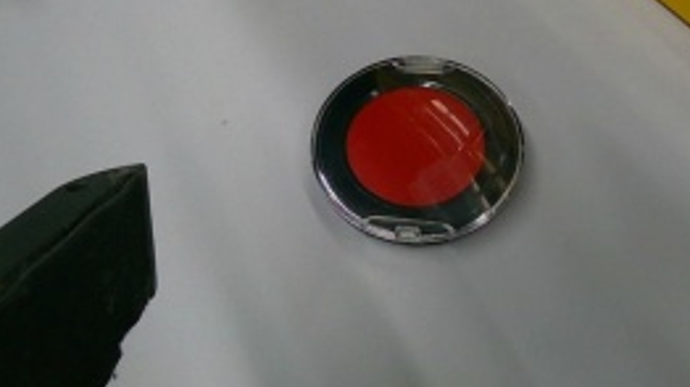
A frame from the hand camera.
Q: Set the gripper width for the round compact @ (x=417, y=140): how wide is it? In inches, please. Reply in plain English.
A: For the round compact @ (x=417, y=140), the width is 2.4 in.
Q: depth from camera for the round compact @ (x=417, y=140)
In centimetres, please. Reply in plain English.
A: The round compact @ (x=417, y=140) has a depth from the camera of 17.1 cm.
